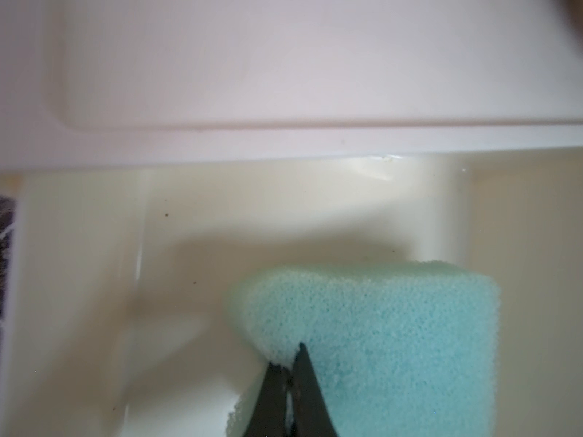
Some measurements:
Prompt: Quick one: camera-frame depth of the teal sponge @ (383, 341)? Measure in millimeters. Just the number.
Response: 96

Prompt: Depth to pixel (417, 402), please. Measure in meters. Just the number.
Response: 0.101

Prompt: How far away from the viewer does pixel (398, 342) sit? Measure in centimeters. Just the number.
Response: 9.8

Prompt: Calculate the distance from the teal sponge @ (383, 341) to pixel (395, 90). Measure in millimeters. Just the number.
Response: 83

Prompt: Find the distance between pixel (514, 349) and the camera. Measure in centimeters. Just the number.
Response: 12.8

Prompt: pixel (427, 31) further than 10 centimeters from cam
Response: nope

